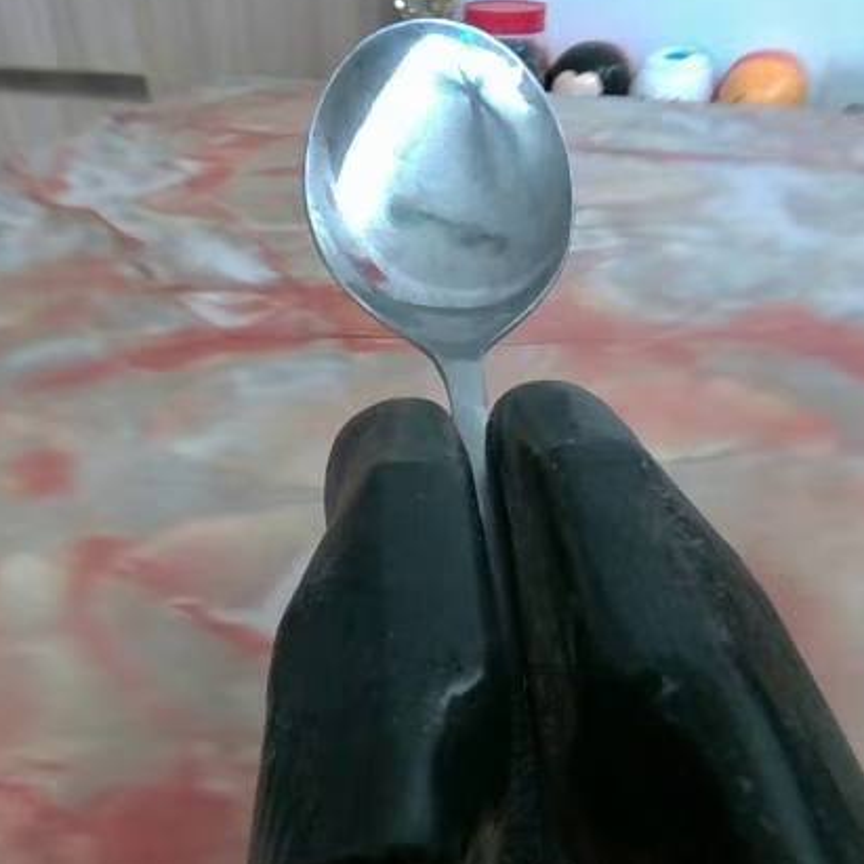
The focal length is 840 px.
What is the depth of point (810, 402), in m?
0.261
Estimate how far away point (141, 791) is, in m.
0.157
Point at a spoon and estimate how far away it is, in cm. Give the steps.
Position in the image: (438, 167)
Edges: (369, 312), (570, 182)
Size in pixels = √((570 − 369)² + (312 − 182)²) = 239 px
Real size ≈ 3.4 cm
Distance = focal length × real size / size in pixels = 840 × 3.4 / 239 = 11.9 cm
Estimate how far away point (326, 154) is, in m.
0.118
